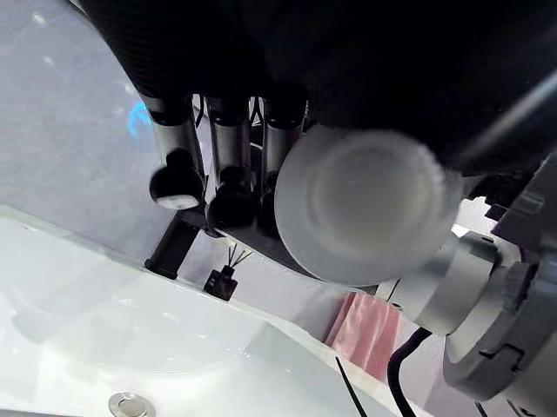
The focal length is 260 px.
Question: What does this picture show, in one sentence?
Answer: It is a tilted close-up view over a glossy white basin or tub, with dark cylinders and a blurry round white object in front.

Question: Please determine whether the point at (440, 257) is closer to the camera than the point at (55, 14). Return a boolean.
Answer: true

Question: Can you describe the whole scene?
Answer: A smooth white basin or tub with a round metal drain fills the lower left, next to a pale grey wall. Black cylinders with silvery bands and a blurry white round object are in front of it, and white and grey equipment with a black cable is on the right. A small black bottle with thin sticks and a pink cloth can be seen further back.

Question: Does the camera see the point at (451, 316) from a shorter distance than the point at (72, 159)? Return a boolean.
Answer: true

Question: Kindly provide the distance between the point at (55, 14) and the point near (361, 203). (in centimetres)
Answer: 51.0 centimeters

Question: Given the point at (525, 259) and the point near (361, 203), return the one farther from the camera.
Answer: the point at (525, 259)

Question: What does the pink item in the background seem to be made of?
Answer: Soft fabric

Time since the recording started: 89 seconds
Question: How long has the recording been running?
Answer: The recording has been running for 89 seconds.

